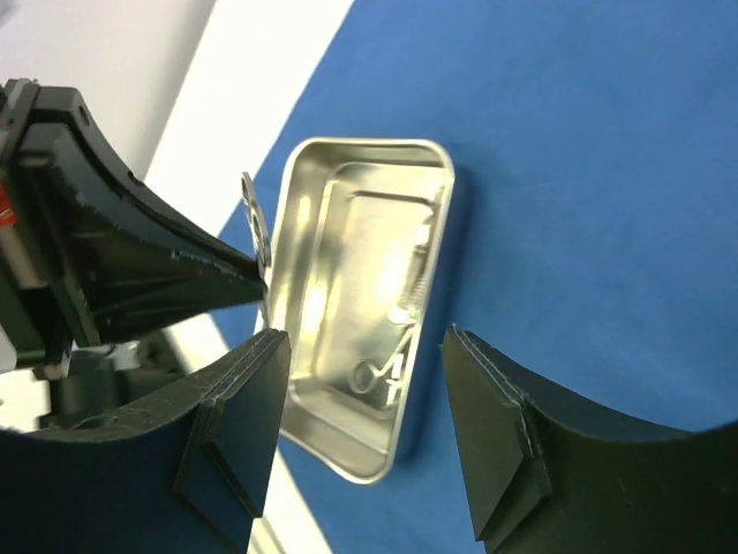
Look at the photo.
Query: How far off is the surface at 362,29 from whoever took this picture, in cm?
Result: 39.5cm.
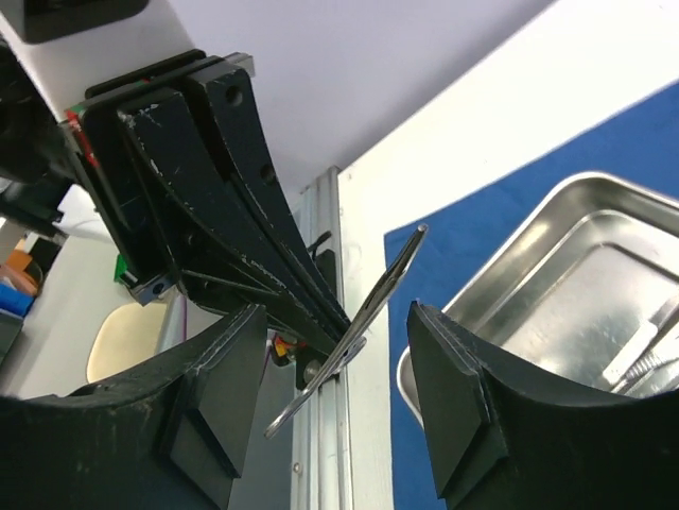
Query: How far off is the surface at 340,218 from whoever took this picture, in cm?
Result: 64.5cm.
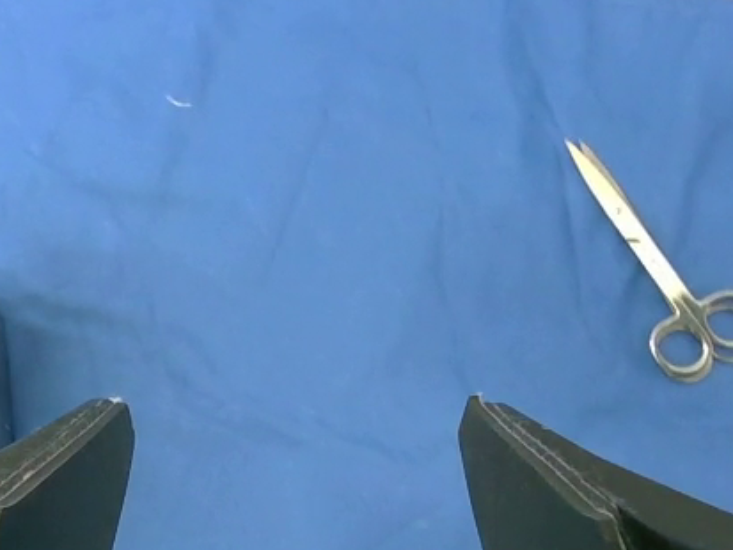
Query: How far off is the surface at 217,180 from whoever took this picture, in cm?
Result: 42.4cm.
